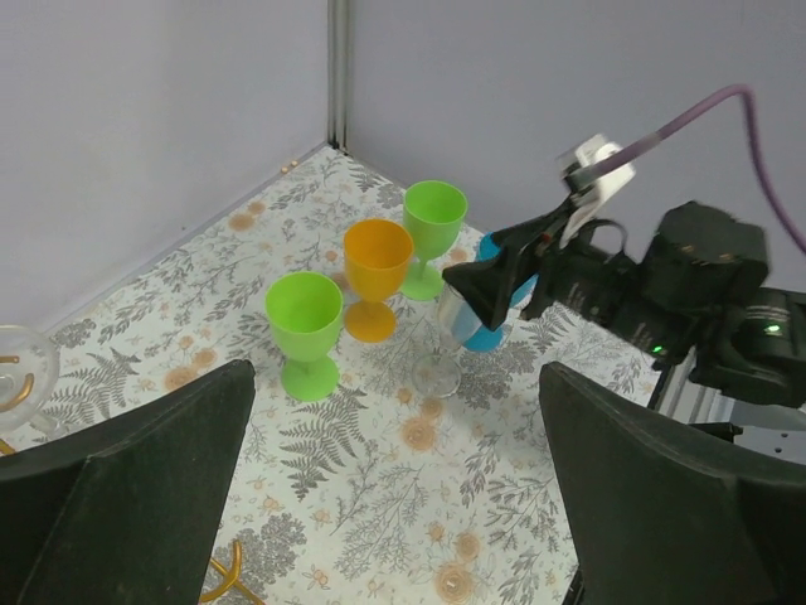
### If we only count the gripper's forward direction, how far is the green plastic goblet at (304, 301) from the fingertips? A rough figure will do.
29 cm

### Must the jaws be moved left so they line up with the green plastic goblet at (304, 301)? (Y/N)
Y

